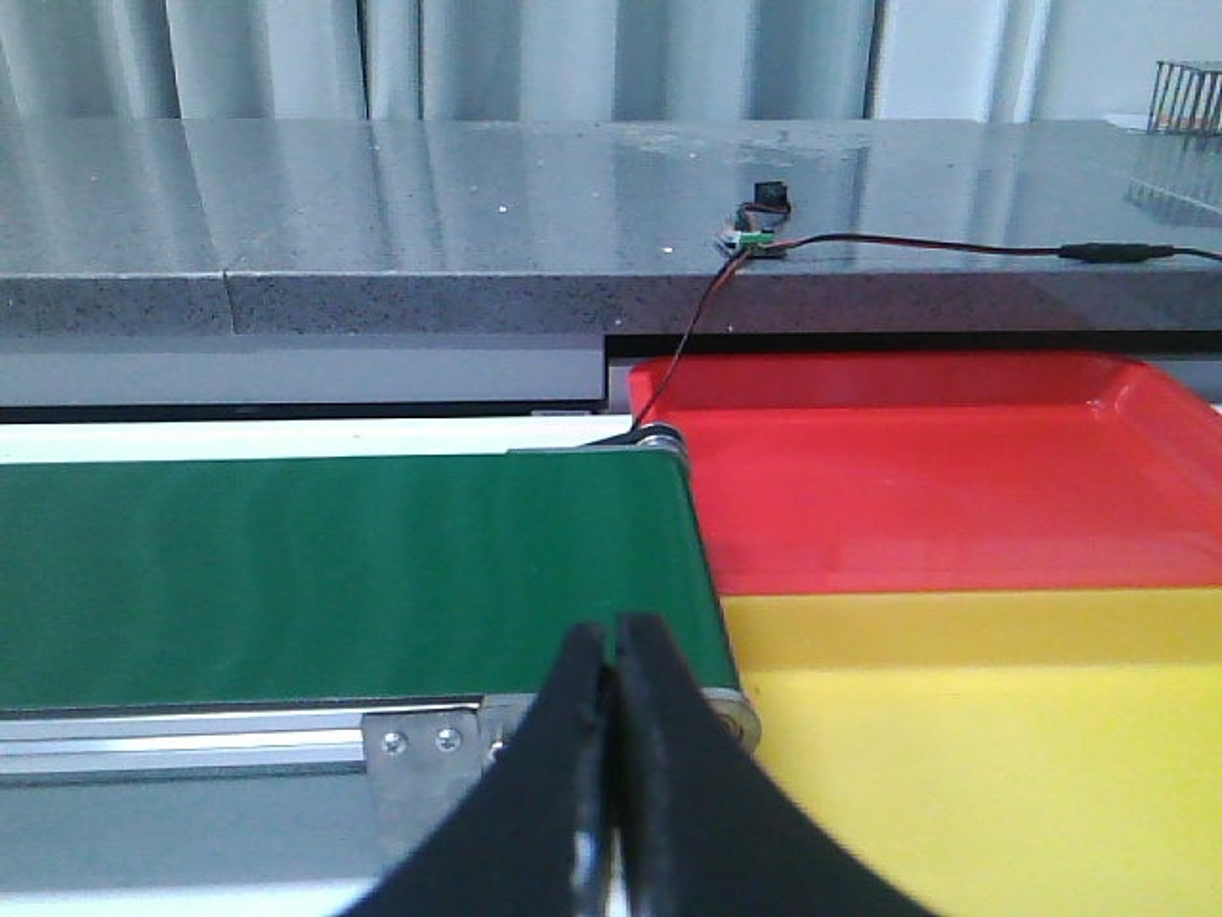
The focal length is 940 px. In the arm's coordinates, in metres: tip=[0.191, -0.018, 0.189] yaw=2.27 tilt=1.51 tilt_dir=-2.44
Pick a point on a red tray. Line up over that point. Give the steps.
Red tray: at (863, 472)
Where the gripper would land: below the picture
Gap right in the picture ≈ 0.138 m
Gap up in the picture ≈ 0.387 m
Picture right, in the arm's axes = (cos(yaw), sin(yaw)) = (cos(2.27), sin(2.27)) = (-0.644, 0.765)
Picture up, in the arm's axes = (-sin(yaw), cos(yaw)) = (-0.765, -0.644)
Move = gap right × picture right + gap up × picture up = 0.138 × (-0.644, 0.765) + 0.387 × (-0.765, -0.644) = (-0.385, -0.144) m
New position = tip + move = (0.191, -0.018) + (-0.385, -0.144) = (-0.194, -0.162) m
Distance to move = √((-0.385)² + (-0.144)²) = 0.411 m
Lined up before the move (within 0.02 m)? 0.411 ≥ 0.02, so no
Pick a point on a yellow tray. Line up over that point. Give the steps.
Yellow tray: at (1012, 749)
Where the gripper would land: below the picture
Gap right in the picture ≈ 0.140 m
Gap up in the picture ≈ 0.175 m
Picture right, in the arm's axes = (cos(yaw), sin(yaw)) = (cos(2.27), sin(2.27)) = (-0.644, 0.765)
Picture up, in the arm's axes = (-sin(yaw), cos(yaw)) = (-0.765, -0.644)
Move = gap right × picture right + gap up × picture up = 0.140 × (-0.644, 0.765) + 0.175 × (-0.765, -0.644) = (-0.224, -0.006) m
New position = tip + move = (0.191, -0.018) + (-0.224, -0.006) = (-0.033, -0.024) m
Distance to move = √((-0.224)² + (-0.006)²) = 0.224 m
Lined up before the move (within 0.02 m)? 0.224 ≥ 0.02, so no
